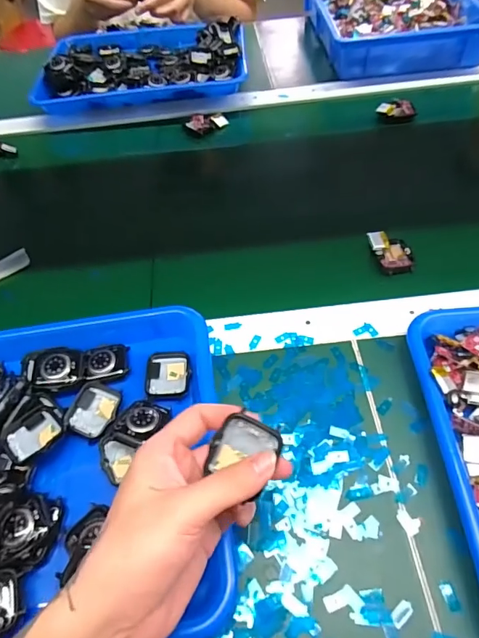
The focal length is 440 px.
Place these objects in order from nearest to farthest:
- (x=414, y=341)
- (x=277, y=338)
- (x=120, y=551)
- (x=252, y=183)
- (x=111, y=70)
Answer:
(x=120, y=551) → (x=414, y=341) → (x=277, y=338) → (x=111, y=70) → (x=252, y=183)

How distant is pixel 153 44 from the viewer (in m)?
0.756

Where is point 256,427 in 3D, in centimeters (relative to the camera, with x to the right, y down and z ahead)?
(1.0, 6.4, 25.9)

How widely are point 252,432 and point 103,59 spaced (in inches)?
26.40

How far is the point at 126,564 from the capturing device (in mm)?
211

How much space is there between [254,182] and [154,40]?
356mm

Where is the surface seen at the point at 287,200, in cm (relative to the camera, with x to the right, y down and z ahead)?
(11.5, -28.2, 103.8)

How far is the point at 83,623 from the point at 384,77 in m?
0.756

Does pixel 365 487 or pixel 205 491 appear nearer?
pixel 205 491

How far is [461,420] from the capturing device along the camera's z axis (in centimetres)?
32.7

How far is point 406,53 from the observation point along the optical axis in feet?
2.143

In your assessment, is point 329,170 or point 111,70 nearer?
point 111,70

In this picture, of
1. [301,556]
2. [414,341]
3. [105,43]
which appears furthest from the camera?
[105,43]

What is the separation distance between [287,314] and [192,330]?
9.5cm

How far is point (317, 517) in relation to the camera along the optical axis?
1.028ft

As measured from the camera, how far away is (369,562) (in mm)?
297

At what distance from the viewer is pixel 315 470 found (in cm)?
33.5

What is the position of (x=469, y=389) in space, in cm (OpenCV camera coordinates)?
(18.0, 5.5, 34.1)

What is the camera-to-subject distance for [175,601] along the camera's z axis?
0.230 meters

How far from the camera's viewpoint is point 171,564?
214 mm

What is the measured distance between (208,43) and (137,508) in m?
0.699

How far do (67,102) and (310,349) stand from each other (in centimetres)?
53.0

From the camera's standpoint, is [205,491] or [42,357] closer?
[205,491]
